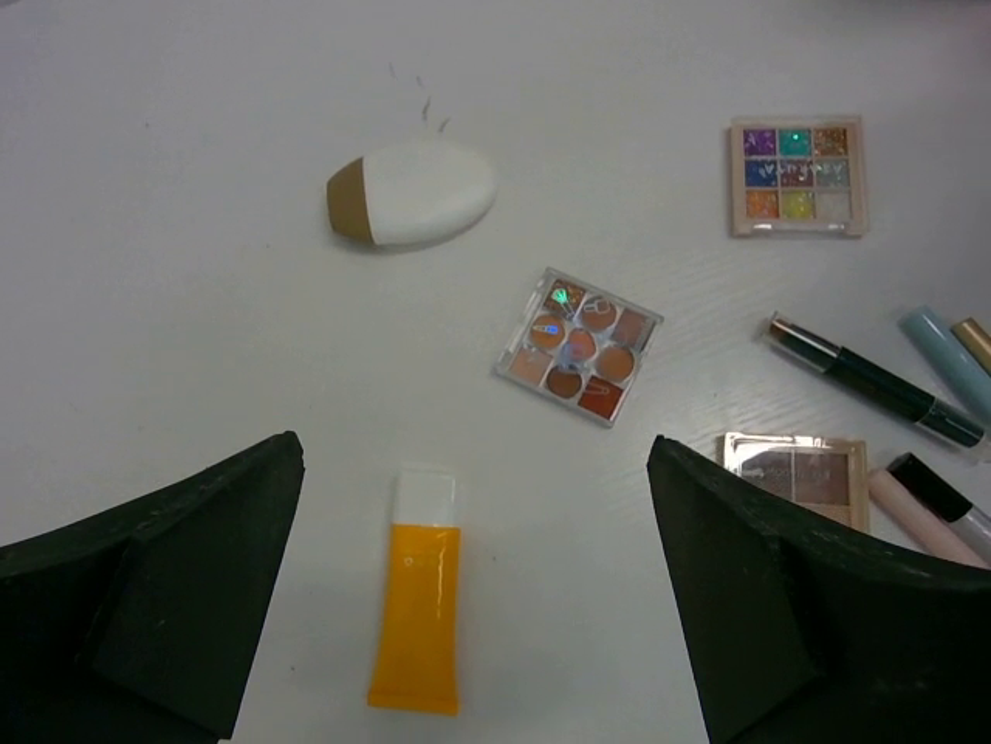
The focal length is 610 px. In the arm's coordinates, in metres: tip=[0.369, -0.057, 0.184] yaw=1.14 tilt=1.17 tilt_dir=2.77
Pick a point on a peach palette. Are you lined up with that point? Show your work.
Peach palette: pixel (576, 349)
Going straight down, the gripper lands at: (535, 504)
Offset right in the image ≈ 0.026 m
Offset up in the image ≈ 0.081 m
Image right, in the arm's axes = (cos(yaw), sin(yaw)) = (cos(1.14), sin(1.14)) = (0.418, 0.909)
Image up, in the arm's axes = (-sin(yaw), cos(yaw)) = (-0.909, 0.418)
Move = offset right × image right + offset up × image up = 0.026 × (0.418, 0.909) + 0.081 × (-0.909, 0.418) = (-0.063, 0.057) m
Goal = tip + move = (0.369, -0.057) + (-0.063, 0.057) = (0.306, 0.000) m
Distance to move = √((-0.063)² + 0.057²) = 0.085 m
Lined up (within 0.02 m)? 0.085 ≥ 0.02, so no
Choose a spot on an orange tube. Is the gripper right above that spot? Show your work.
Orange tube: pixel (414, 670)
Going straight down, the gripper lands at: (535, 504)
Offset right in the image ≈ -0.061 m
Offset up in the image ≈ -0.080 m
Image right, in the arm's axes = (cos(yaw), sin(yaw)) = (cos(1.14), sin(1.14)) = (0.418, 0.909)
Image up, in the arm's axes = (-sin(yaw), cos(yaw)) = (-0.909, 0.418)
Move = offset right × image right + offset up × image up = -0.061 × (0.418, 0.909) + (-0.080) × (-0.909, 0.418) = (0.047, -0.089) m
Goal = tip + move = (0.369, -0.057) + (0.047, -0.089) = (0.416, -0.146) m
Distance to move = √(0.047² + (-0.089)²) = 0.101 m
Lined up (within 0.02 m)? 0.101 ≥ 0.02, so no
